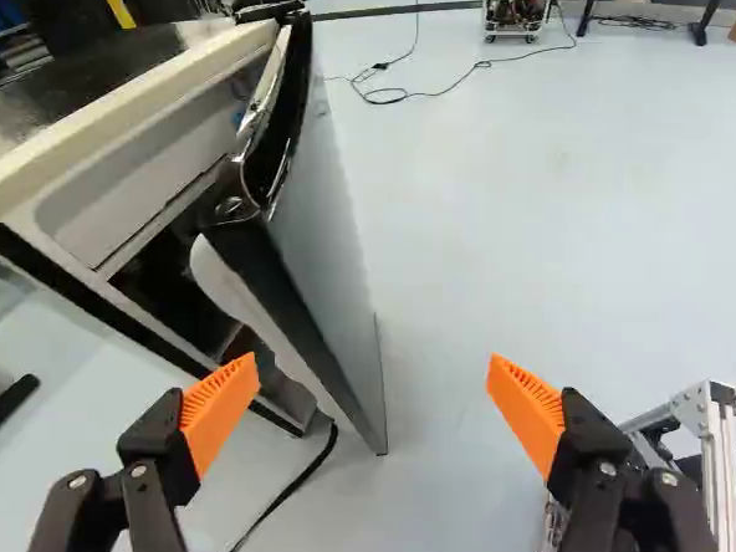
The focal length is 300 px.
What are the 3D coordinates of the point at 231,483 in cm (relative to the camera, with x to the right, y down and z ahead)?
(-36.0, 54.8, 75.5)

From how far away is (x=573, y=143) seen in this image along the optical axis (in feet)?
5.05

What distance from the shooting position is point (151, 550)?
76mm

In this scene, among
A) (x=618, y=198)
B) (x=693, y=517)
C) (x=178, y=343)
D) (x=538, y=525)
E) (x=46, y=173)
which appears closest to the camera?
(x=693, y=517)

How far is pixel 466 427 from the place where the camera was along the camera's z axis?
771 mm

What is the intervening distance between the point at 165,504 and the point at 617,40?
12.005 feet

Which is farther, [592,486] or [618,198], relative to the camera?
[618,198]

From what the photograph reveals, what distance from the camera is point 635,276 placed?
1001 millimetres

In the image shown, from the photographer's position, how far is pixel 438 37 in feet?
9.43

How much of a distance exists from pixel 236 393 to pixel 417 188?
1440 millimetres

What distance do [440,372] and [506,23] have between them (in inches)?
120.96

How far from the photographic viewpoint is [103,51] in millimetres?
455

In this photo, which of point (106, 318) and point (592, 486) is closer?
point (592, 486)

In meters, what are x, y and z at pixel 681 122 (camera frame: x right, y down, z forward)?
(1.705, -0.836, 1.557)

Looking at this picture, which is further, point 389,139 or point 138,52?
point 389,139

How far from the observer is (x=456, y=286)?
107.2 centimetres

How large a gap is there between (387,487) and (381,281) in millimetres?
662

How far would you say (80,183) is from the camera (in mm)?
300

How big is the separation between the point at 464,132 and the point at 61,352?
2138mm

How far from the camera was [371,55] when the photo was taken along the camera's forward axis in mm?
2793

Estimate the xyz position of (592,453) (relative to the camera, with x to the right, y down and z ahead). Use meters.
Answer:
(0.082, 0.065, 0.101)

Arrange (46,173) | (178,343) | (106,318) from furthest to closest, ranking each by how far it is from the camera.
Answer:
(178,343) → (106,318) → (46,173)

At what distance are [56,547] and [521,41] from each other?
352.1 cm
